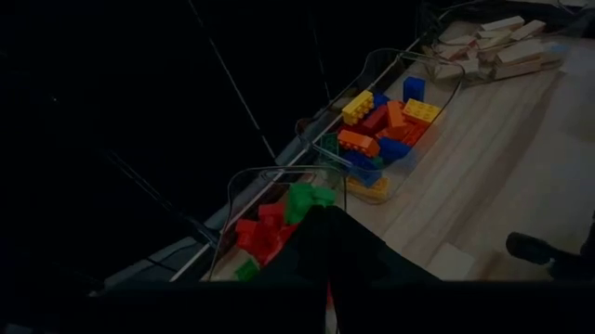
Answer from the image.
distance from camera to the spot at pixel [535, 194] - 43.0 centimetres
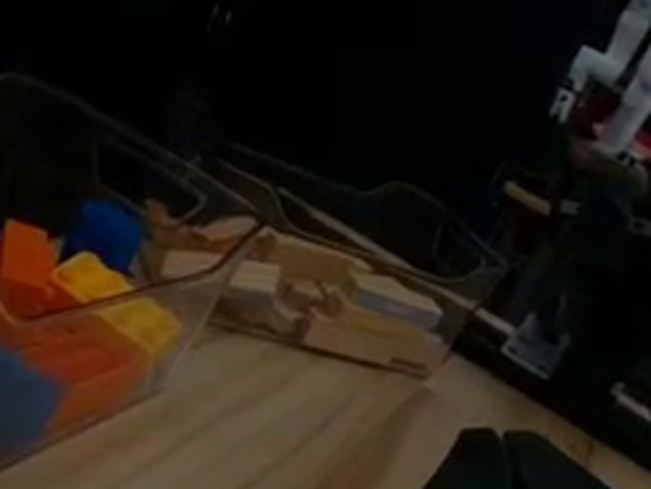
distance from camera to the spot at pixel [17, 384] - 37.5 centimetres
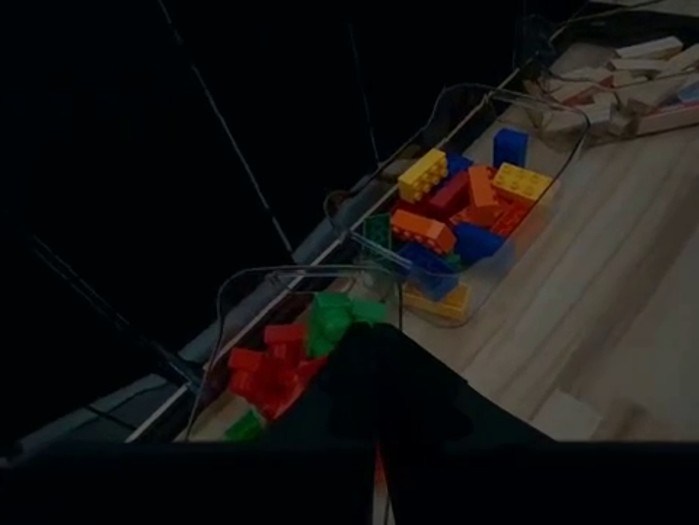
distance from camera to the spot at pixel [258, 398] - 43.4 centimetres
